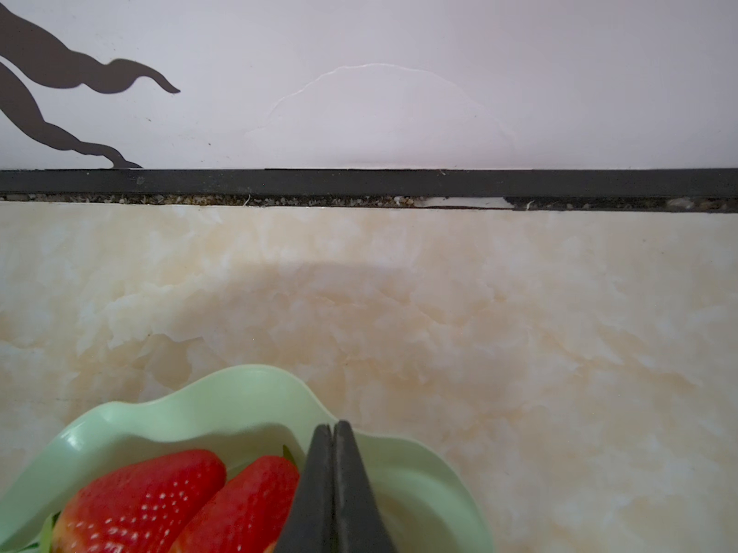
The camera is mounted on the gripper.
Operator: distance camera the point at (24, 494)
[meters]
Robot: 0.105 meters
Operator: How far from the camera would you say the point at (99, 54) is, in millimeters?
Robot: 162 millimeters
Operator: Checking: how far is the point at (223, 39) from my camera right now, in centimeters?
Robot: 16.0 centimeters
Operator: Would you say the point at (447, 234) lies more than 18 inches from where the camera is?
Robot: nope
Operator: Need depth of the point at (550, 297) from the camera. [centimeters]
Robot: 19.9 centimeters
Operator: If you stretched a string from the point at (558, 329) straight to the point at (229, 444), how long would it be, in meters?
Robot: 0.184 meters
